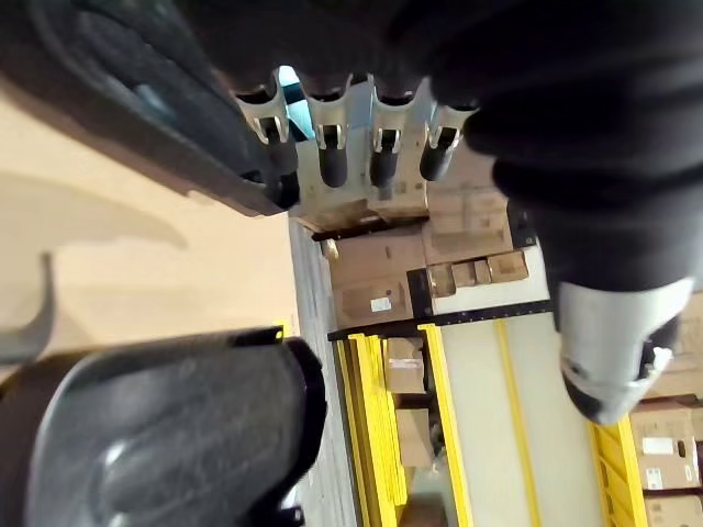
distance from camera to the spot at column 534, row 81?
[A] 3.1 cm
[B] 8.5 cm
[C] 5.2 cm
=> [B] 8.5 cm
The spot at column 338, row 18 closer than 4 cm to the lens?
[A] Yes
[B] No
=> [B] No
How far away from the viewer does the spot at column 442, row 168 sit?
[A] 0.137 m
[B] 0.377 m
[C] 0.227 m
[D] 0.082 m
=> [C] 0.227 m
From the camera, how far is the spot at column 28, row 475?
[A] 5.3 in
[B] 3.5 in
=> [A] 5.3 in
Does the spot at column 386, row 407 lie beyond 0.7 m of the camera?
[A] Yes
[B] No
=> [A] Yes
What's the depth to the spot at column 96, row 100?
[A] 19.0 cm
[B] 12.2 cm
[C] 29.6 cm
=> [A] 19.0 cm
